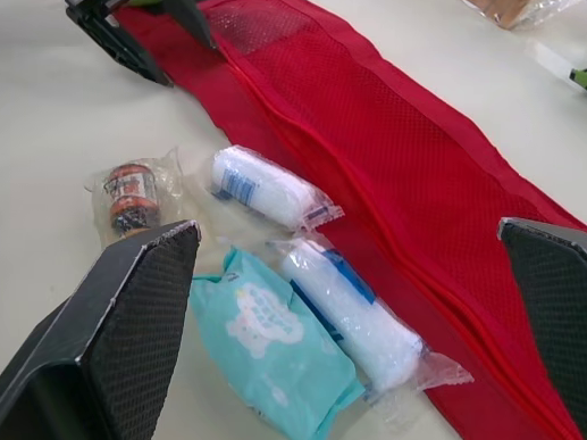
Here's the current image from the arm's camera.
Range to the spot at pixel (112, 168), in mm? Looks like 286 mm.
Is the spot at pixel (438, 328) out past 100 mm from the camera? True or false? True.
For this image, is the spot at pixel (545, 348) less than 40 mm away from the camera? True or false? False.
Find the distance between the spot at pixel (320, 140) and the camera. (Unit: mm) 317 mm or so.
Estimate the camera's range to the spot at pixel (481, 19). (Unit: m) The depth is 0.495 m.
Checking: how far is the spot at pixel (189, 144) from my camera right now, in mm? Approximately 309 mm.
